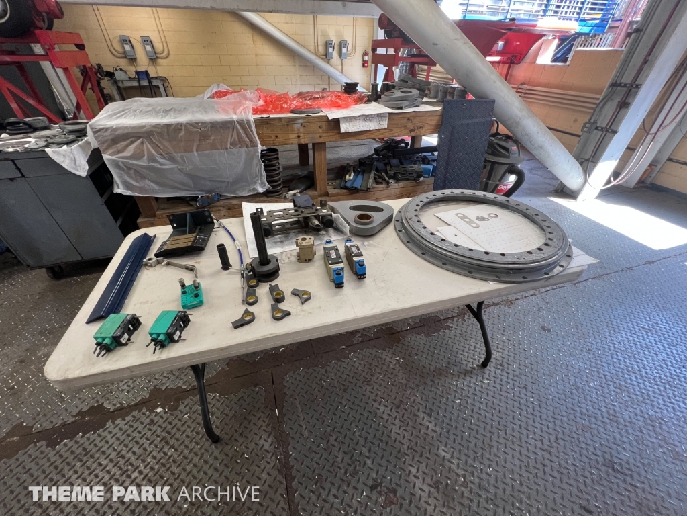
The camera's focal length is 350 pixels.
How far is the point at (565, 320) away from the gray metal ring at (481, 259)? Round it. Tell me briefly.

Best guess: 124cm.

The shop vacuum vs the gray metal ring at (481, 259): is the first one nearer the camera? Write 1 for yes and 0 for no.

0

The red plastic bag or the metal clamp: which one is nearer the camera? Tell me briefly.

The metal clamp is closest.

How much distance separates the camera from the black cylindrical component at (259, 238)? Round it. Tell me briefly.

I'd estimate 112cm.

distance camera the point at (123, 435)
Round it. Tell me briefly.

Looks like 154cm.

